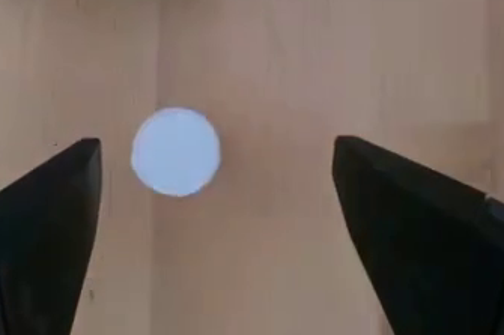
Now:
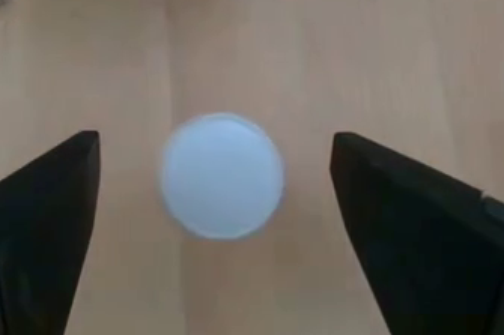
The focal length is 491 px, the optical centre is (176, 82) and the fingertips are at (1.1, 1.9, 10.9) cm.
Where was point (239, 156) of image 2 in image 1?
[190, 142]
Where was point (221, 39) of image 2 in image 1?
[203, 35]
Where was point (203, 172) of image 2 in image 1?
[164, 153]
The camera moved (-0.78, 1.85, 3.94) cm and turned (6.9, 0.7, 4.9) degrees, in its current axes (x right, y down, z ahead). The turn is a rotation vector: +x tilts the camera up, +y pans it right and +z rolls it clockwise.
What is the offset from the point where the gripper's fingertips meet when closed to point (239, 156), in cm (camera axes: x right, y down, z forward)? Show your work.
Match in image 1: (190, 142)
Lens distortion: small
With the camera's turn undone = (190, 142) rotated by (-6.9, -0.7, -4.9) degrees = (192, 202)
Parallax in x = 192 - 239 = -47 px
Pixels from centre = 192 - 176 = 16 px
Depth = (focal length * move right - pixels from centre * move ahead) / parallax = (491 * (-0.78) - 16 * 3.94) / (-47) = (-382.98 - 63.04) / (-47) = -446.02 / (-47) = 9.5 cm
Right of the camera = (x - centre x) * depth / focal length = (239 - 176) * 9.5 / 491 = 1.2 cm
Down from the camera = (y - centre y) * depth / focal length = (156 - 82) * 9.5 / 491 = 1.4 cm
From the fingertips = (right, down, depth) - fingertips = (1.2, 1.4, 9.5) - (1.1, 1.9, 10.9) = (0.1, -0.5, -1.4) cm
Between the fingers? yes
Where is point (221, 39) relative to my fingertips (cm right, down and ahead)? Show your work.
Match in image 1: (203, 35)
Lens distortion: small
With the camera's turn undone = (203, 35) rotated by (-6.9, -0.7, -4.9) degrees = (195, 92)
Parallax in y = 92 - 39 = 53 px
Pixels from centre = 92 - 82 = 10 px
Depth = (focal length * move down - pixels from centre * move ahead) / parallax = (491 * 1.85 - 10 * 3.94) / 53 = (908.35 - 39.4) / 53 = 868.95 / 53 = 16.4 cm
Right of the camera = (x - centre x) * depth / focal length = (221 - 176) * 16.4 / 491 = 1.5 cm
Down from the camera = (y - centre y) * depth / focal length = (39 - 82) * 16.4 / 491 = -1.4 cm
From the fingertips = (right, down, depth) - fingertips = (1.5, -1.4, 16.4) - (1.1, 1.9, 10.9) = (0.4, -3.3, 5.5) cm
Between the fingers? no
